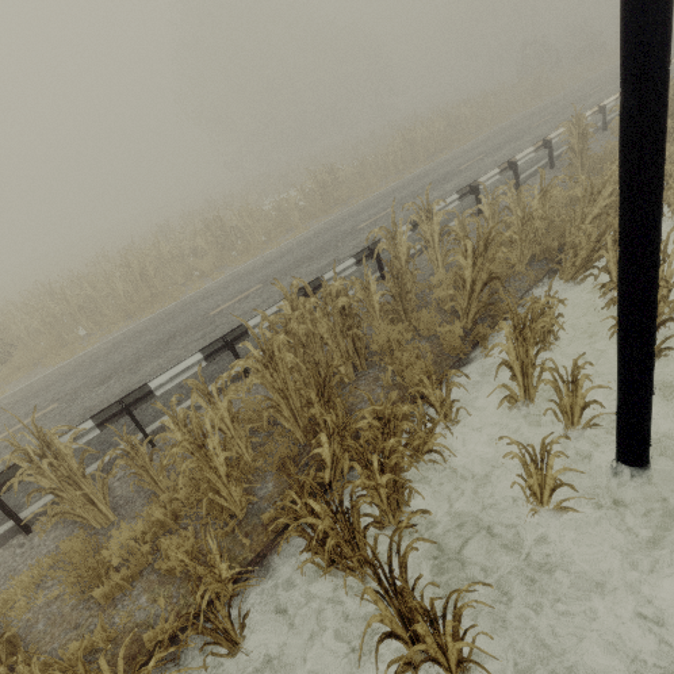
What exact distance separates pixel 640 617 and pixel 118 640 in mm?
4950

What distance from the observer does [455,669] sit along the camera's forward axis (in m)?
3.07

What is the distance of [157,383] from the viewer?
24.4 feet

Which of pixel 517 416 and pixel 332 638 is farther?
pixel 517 416

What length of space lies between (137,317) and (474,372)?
12754mm

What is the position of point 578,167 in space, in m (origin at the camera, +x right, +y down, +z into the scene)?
(6.43, -4.47, 11.60)

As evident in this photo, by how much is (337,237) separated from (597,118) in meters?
12.0

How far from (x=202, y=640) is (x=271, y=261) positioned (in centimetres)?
1194

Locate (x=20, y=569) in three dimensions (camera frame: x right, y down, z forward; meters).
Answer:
(-4.23, 3.13, 5.76)

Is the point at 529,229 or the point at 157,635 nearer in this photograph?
the point at 157,635

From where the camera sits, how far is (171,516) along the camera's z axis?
549cm

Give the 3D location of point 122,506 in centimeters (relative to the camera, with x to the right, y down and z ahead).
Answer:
(-308, 246, 620)

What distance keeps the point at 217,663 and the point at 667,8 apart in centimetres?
624

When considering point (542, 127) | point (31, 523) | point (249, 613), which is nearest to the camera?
point (249, 613)

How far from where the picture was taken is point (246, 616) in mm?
4190

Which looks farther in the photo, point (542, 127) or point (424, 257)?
point (542, 127)

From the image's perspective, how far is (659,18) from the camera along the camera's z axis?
8.44 feet

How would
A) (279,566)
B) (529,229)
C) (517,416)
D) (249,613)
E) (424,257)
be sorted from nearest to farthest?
(249,613) → (279,566) → (517,416) → (529,229) → (424,257)

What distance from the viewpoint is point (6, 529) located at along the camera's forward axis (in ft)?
21.1
